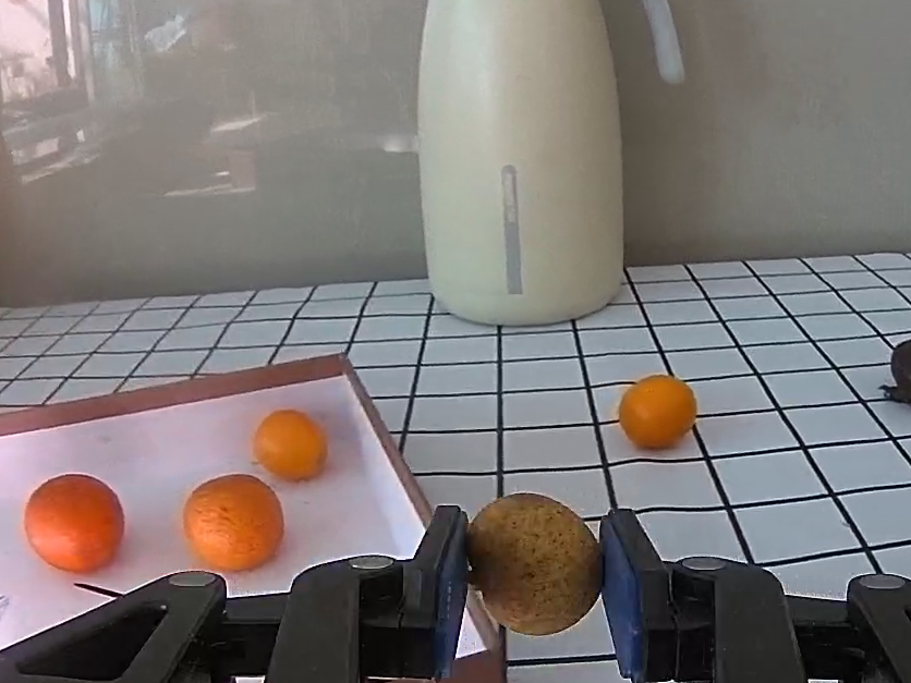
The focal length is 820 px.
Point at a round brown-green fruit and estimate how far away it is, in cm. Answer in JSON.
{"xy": [533, 550], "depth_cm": 13.7}
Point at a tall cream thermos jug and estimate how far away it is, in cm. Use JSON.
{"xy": [521, 118], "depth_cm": 47.8}
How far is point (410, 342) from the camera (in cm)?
51.1
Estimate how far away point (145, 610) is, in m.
0.085
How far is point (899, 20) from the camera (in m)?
0.591
